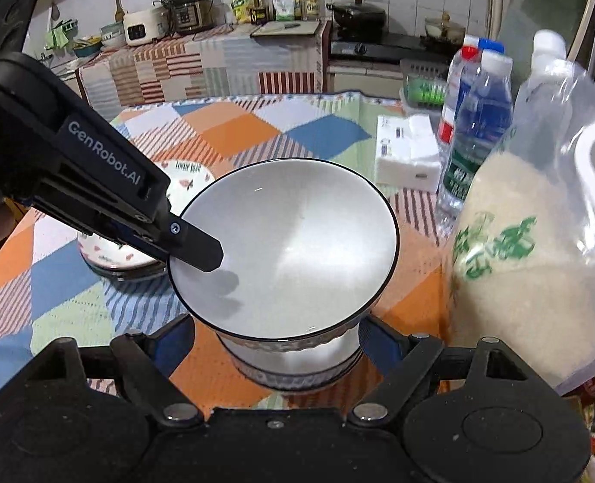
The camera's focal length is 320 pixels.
Prompt: Quick one: depth of the spot at [321, 224]?
Response: 16.1 cm

Prompt: Let me know the depth of the spot at [85, 309].
Response: 32.7 cm

Prompt: Give me the depth of the spot at [336, 19].
Response: 126.0 cm

Prompt: What's the as-the-crow-flies distance from the spot at [48, 87] to the spot at [126, 216]?
Response: 5.9 cm

Prompt: Has the spot at [164, 151] got more than 30 cm of space between it and the camera? Reply YES or NO.
Response: YES

Prompt: What's the z-distance of the spot at [163, 316] from the camera?
Response: 32.5 cm

Prompt: please estimate depth for the spot at [126, 216]
Response: 11.1 cm

Prompt: How much is the distance from the spot at [336, 19] to the spot at [163, 316]?
Response: 150.8 cm

